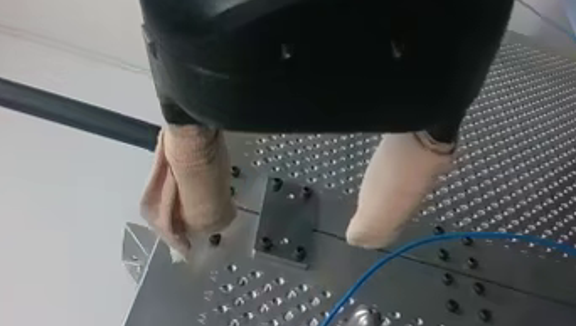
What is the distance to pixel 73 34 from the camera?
1712 mm

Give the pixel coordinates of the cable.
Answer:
(411, 247)

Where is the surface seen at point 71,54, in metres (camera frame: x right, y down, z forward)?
(-0.733, -0.368, 1.725)

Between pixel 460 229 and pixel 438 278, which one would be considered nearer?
pixel 438 278

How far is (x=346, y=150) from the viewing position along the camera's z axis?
0.581 meters

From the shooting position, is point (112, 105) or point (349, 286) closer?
point (349, 286)

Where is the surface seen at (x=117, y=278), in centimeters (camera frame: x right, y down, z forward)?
(-38.5, 26.0, 113.4)

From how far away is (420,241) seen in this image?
49.3 cm

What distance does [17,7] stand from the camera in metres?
1.673

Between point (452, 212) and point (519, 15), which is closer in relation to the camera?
point (452, 212)

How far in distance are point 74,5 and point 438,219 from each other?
1503 millimetres

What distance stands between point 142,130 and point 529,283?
42.1 centimetres

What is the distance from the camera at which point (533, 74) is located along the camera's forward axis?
91.5 cm

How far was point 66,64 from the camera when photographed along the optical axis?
65.73 inches

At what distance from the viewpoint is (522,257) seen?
528mm

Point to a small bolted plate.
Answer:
(287, 229)

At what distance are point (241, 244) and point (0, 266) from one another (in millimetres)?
874

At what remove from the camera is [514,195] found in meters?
0.610

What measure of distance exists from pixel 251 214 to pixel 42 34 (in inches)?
61.82
